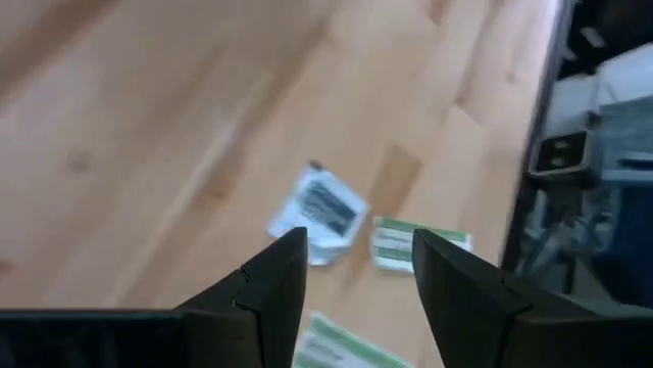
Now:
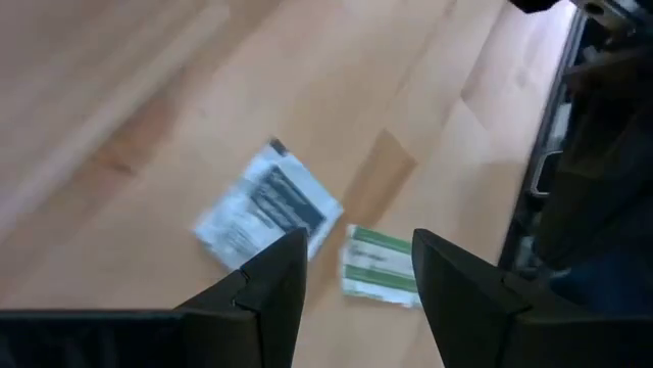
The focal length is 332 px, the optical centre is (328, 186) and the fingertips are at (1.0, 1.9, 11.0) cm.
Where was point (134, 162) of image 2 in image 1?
[225, 188]
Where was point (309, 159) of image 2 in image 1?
[341, 171]
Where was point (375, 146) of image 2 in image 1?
[387, 156]
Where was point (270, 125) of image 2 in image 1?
[309, 151]
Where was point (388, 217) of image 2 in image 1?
[406, 208]
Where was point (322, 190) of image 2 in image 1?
[352, 194]
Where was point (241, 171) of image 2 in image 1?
[293, 186]
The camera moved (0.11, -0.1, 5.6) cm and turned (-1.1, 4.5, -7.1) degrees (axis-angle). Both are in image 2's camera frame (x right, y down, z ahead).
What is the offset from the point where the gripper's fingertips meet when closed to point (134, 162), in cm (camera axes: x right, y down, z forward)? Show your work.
In image 1: (225, 188)
Lens distortion: small
With the camera's turn undone = (225, 188) rotated by (1.1, -4.5, 7.1) degrees = (197, 167)
Parallax in x = 197 - 134 = 63 px
Pixels from centre = 197 - 328 = -131 px
Depth = (focal length * move right - pixels from centre * move ahead) / parallax = (332 * 0.11 - (-131) * 5.6) / 63 = (36.52 - (-733.6)) / 63 = 770.12 / 63 = 12.2 cm
Right of the camera = (x - centre x) * depth / focal length = (134 - 328) * 12.2 / 332 = -7.1 cm
Down from the camera = (y - centre y) * depth / focal length = (162 - 186) * 12.2 / 332 = -0.9 cm
From the fingertips = (right, down, depth) - fingertips = (-7.1, -0.9, 12.2) - (1.0, 1.9, 11.0) = (-8.1, -2.8, 1.2) cm
Between the fingers? no
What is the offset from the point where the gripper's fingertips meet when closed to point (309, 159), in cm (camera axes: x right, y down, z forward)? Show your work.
In image 1: (341, 171)
Lens distortion: small
With the camera's turn undone = (341, 171) rotated by (1.1, -4.5, 7.1) degrees = (317, 165)
Parallax in x = 317 - 309 = 8 px, too small to triangulate
Depth by eye ~ 16.0 cm
Right of the camera = (x - centre x) * depth / focal length = (309 - 328) * 16.0 / 332 = -0.9 cm
Down from the camera = (y - centre y) * depth / focal length = (159 - 186) * 16.0 / 332 = -1.3 cm
From the fingertips = (right, down, depth) - fingertips = (-0.9, -1.3, 16.0) - (1.0, 1.9, 11.0) = (-1.9, -3.2, 5.0) cm
Between the fingers? no
